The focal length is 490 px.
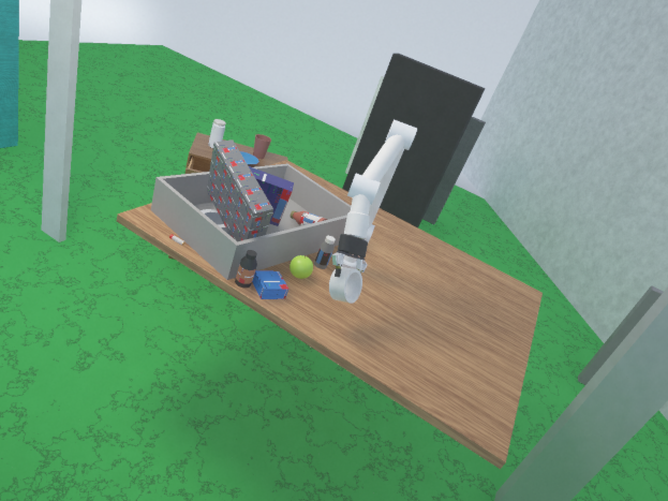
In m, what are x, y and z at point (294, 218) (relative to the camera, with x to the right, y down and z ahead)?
(-0.146, -0.118, 1.796)

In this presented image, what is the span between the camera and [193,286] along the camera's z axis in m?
2.604

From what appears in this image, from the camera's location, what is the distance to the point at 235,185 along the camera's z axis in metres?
1.377

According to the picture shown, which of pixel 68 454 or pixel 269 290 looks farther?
pixel 68 454

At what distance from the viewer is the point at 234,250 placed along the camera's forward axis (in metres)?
1.337

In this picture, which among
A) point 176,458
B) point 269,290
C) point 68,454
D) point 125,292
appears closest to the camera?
point 269,290

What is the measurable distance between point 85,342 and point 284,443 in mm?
949

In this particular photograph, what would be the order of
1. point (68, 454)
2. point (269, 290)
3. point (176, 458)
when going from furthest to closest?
1. point (176, 458)
2. point (68, 454)
3. point (269, 290)

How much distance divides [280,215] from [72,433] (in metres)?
1.073

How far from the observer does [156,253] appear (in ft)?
8.985

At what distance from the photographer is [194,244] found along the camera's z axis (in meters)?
1.446

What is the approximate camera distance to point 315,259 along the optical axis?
1.607m

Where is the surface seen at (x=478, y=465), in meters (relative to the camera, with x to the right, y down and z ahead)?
(0.646, 0.960, 2.236)

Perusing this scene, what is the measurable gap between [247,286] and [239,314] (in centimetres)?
120.8

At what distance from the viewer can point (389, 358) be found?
1.333 m

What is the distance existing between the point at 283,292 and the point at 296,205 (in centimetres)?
63.1

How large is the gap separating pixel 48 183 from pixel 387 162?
6.265 feet

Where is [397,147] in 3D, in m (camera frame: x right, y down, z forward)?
(0.176, -0.288, 1.382)

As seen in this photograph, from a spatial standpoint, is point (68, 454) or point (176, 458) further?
point (176, 458)

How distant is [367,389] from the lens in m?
2.396

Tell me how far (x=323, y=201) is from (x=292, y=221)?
0.151 m

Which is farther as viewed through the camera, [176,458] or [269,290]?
[176,458]

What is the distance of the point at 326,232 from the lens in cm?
166.1
